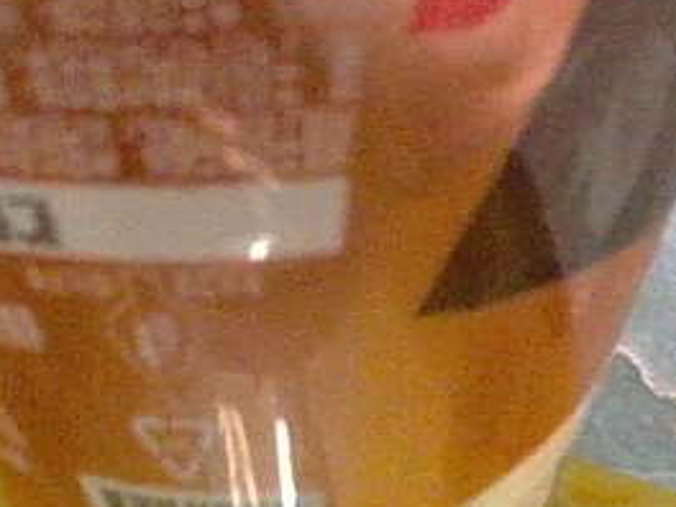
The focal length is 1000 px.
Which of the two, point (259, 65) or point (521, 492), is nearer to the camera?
point (259, 65)

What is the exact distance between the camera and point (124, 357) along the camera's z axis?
0.177 ft

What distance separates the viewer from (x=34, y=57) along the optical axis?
0.148 ft

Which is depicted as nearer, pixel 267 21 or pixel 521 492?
pixel 267 21

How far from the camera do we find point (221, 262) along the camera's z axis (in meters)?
0.05

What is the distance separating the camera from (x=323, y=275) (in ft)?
0.17

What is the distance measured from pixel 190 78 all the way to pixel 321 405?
2.0cm

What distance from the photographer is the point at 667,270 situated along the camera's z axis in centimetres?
9.7

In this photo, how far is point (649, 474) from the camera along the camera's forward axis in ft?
0.35

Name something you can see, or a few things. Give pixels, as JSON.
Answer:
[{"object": "clear plastic bottle", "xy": [257, 26]}]

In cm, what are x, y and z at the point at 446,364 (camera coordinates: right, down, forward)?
(0.6, 0.6, 5.7)

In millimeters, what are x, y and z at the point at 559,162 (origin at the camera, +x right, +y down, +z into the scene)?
(12, -5, 54)

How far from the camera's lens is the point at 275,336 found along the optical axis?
2.10 inches

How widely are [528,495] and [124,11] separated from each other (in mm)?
42

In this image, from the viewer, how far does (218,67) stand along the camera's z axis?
0.04m
